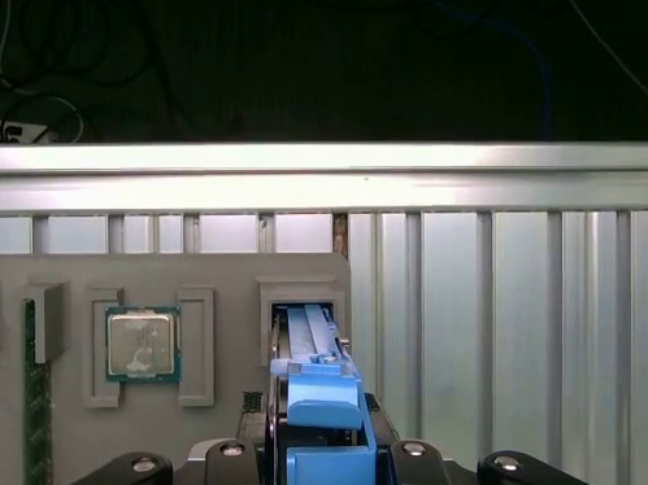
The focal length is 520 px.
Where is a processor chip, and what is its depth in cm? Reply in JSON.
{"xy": [144, 354], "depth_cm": 25.3}
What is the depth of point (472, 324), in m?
0.281
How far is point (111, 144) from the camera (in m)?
0.271
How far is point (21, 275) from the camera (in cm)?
26.1
